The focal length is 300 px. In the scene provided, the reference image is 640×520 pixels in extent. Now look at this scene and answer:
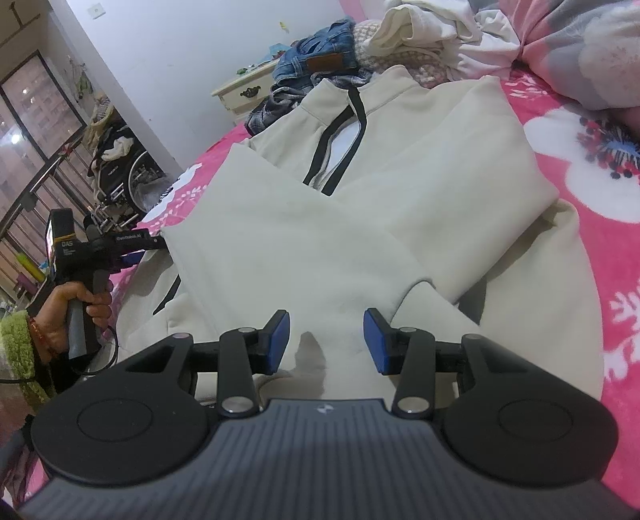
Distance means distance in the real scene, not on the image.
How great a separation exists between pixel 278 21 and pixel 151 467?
178.6cm

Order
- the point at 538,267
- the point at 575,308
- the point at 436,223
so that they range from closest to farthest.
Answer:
the point at 575,308 < the point at 538,267 < the point at 436,223

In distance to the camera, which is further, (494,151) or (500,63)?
(500,63)

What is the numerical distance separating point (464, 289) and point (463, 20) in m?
0.396

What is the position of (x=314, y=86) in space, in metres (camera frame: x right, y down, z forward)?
(-0.019, -0.291, 0.473)

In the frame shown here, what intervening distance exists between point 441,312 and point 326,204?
13.2cm

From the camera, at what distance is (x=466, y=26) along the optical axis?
30.3cm

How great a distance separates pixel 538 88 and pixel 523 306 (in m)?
0.359

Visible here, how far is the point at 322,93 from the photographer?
1.367 ft

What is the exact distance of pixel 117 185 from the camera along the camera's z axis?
1.546m

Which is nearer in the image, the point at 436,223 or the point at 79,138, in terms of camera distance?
the point at 436,223

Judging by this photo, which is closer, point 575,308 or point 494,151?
point 575,308

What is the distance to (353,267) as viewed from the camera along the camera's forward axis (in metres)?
0.174

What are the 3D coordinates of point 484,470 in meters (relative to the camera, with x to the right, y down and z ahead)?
(0.027, 0.038, 0.035)

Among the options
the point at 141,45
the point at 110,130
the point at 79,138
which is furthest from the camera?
the point at 79,138

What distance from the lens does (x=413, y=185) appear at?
0.745 ft

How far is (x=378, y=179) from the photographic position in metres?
0.269

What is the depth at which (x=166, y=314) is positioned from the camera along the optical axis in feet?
0.851

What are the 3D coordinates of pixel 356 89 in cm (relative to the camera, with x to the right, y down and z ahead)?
(4.7, -24.1, 40.1)

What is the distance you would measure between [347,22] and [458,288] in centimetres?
52.5

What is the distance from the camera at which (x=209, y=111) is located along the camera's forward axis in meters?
1.480

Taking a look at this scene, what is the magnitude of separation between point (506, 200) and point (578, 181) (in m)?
0.100

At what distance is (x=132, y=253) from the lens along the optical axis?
0.344m
